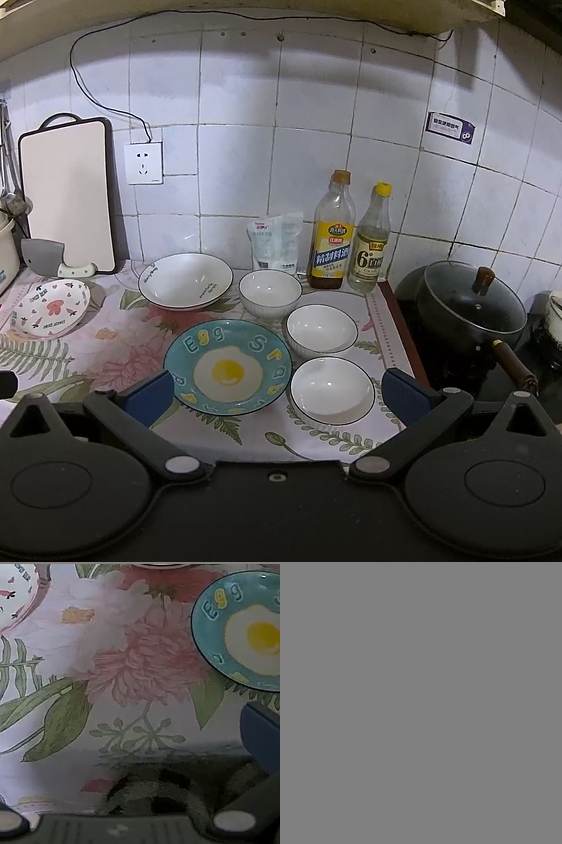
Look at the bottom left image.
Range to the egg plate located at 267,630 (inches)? approx. 19.9 in
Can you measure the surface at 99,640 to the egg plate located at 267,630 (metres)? approx. 0.224 m
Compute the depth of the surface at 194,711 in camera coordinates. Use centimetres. approx. 45.8 cm
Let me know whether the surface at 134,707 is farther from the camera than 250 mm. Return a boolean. true
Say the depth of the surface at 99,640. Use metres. approx. 0.514 m
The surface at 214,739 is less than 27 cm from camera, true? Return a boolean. false
